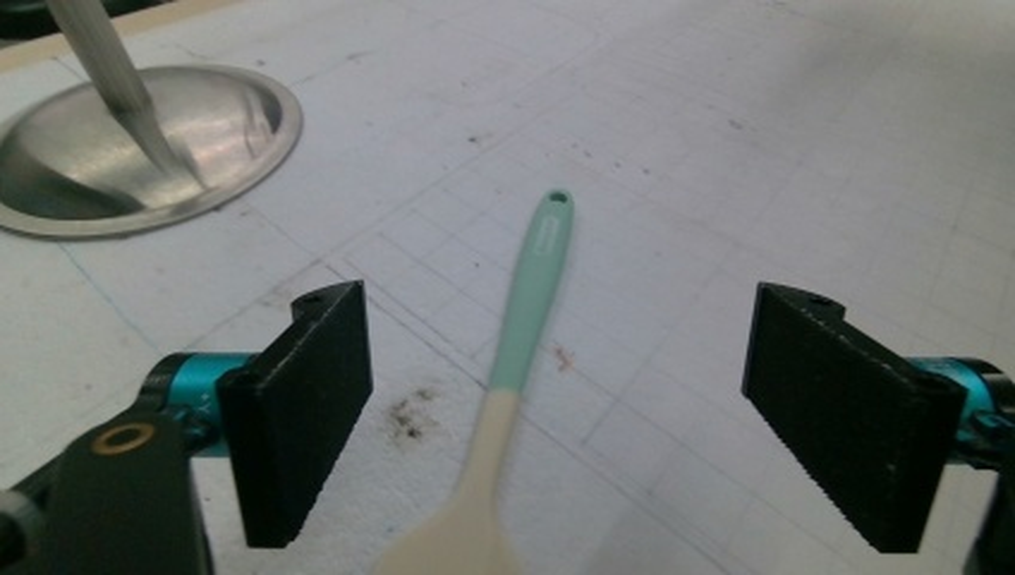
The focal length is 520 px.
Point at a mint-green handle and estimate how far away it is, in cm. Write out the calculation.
Position in the image: (546, 238)
Edge pixels: (512, 285), (553, 297)
Apparent size = sqrt((553 - 512)**2 + (297 - 285)**2) = 43 px
Actual size ~ 1.7 cm
Distance from the camera = focal length * actual size / apparent size = 520 * 1.7 / 43 = 20.6 cm
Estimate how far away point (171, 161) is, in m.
0.238
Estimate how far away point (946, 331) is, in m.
0.198
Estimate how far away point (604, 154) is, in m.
0.266
